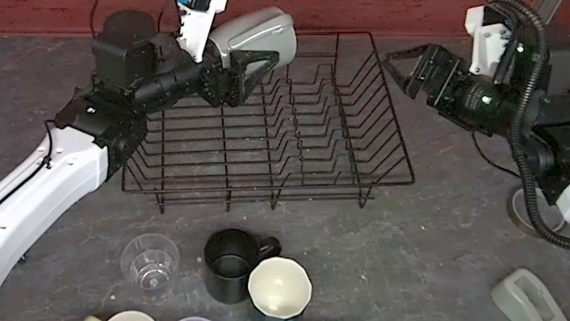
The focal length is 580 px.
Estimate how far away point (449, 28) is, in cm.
126.6
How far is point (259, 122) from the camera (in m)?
1.094
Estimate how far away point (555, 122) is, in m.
0.579
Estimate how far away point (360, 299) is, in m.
0.893
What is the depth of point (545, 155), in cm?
54.0
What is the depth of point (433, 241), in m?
0.954
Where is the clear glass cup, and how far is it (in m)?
(150, 263), 0.915 m
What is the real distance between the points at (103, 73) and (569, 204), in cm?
46.5
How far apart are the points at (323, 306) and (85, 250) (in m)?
0.382
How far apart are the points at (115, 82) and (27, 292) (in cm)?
45.4
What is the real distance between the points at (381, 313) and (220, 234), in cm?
27.3
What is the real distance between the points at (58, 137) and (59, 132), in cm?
0.7
